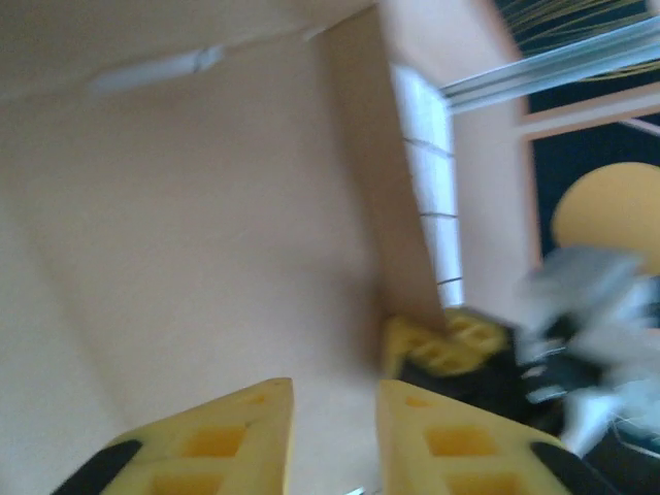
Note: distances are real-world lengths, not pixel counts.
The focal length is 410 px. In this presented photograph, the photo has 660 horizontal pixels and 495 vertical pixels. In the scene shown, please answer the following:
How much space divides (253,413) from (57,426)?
17.4 cm

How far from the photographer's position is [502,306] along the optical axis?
27.21 inches

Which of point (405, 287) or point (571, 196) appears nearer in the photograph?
point (405, 287)

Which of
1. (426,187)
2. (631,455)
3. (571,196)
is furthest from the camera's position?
(571,196)

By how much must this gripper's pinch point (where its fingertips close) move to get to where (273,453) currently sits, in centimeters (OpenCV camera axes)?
(-1.1, 0.1, -2.3)

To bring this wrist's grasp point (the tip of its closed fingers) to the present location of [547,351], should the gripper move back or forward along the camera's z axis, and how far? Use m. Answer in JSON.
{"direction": "forward", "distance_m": 0.064}

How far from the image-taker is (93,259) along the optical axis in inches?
8.33

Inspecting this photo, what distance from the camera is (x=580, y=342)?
0.15 metres

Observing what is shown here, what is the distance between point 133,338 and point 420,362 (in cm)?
15.6

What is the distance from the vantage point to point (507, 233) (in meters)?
0.69

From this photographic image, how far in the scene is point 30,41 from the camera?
193 millimetres

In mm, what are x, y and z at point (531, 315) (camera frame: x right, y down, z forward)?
(79, 25, 157)

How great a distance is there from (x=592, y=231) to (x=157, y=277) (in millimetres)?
638

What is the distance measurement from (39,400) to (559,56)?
0.75 metres

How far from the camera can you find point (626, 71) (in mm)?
597

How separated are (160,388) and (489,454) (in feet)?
0.70

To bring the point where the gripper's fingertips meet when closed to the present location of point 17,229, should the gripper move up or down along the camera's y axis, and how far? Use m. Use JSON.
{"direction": "up", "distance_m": 0.044}

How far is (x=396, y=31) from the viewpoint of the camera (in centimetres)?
53.2

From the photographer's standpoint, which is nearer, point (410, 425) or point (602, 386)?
point (410, 425)

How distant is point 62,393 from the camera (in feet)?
0.64

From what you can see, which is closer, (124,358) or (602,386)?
(602,386)

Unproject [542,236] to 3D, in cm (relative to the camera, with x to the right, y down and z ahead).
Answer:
(35.0, -2.1, 66.1)

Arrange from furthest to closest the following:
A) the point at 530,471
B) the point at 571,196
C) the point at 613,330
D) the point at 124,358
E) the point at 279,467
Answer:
the point at 571,196 → the point at 124,358 → the point at 613,330 → the point at 279,467 → the point at 530,471

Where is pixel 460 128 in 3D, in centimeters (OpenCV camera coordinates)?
(24.0, -22.0, 73.7)

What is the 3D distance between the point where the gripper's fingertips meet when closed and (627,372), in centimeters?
11.6

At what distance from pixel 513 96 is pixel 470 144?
0.331 ft

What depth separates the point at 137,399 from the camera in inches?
8.83
